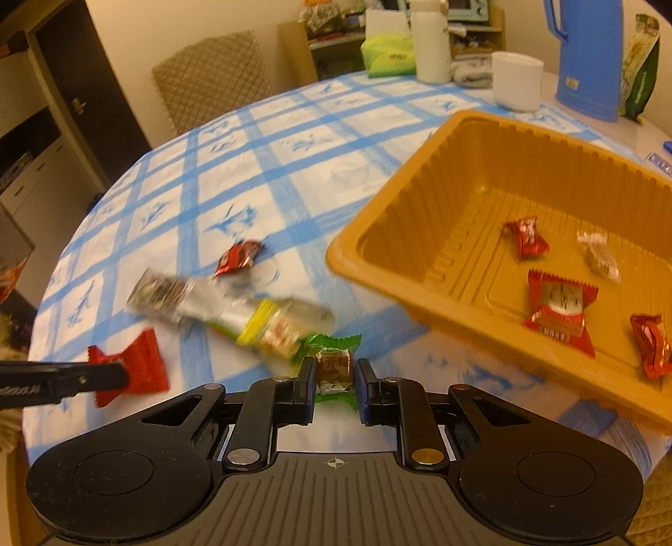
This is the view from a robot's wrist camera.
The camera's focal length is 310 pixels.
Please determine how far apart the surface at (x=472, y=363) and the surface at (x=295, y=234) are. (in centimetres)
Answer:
17
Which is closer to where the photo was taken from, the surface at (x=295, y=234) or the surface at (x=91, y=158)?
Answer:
surface at (x=295, y=234)
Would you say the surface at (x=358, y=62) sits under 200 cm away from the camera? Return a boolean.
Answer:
True
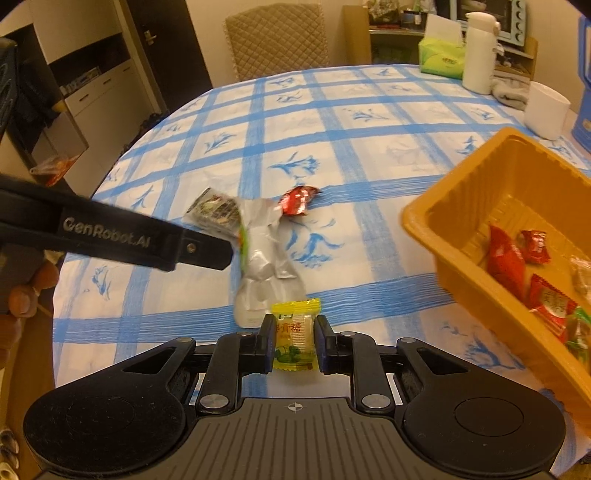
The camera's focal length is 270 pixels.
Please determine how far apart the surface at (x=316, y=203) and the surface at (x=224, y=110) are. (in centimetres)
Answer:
34
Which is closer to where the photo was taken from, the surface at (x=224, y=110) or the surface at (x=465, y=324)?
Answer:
surface at (x=465, y=324)
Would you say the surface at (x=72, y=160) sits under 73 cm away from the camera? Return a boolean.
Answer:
False
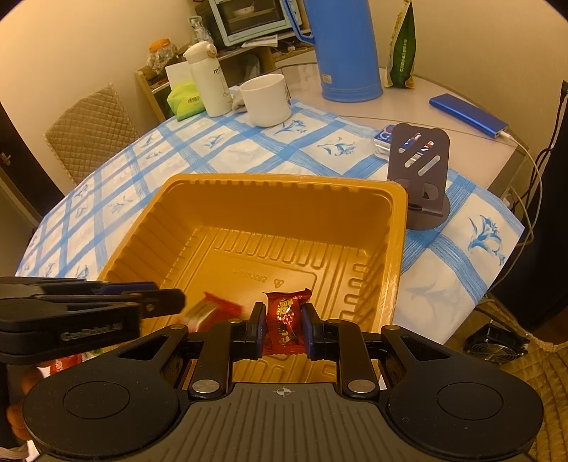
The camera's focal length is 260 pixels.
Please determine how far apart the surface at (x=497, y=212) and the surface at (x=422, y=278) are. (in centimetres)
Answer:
14
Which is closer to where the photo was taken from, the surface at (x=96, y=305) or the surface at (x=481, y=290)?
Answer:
surface at (x=96, y=305)
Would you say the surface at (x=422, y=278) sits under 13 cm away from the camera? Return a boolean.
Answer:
False
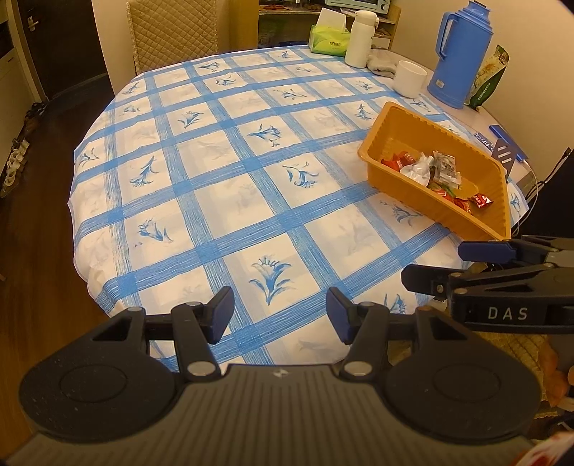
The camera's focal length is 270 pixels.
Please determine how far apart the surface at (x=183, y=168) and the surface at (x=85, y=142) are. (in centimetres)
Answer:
27
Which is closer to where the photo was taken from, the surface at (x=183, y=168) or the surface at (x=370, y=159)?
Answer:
surface at (x=370, y=159)
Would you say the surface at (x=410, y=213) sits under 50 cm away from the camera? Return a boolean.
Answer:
True
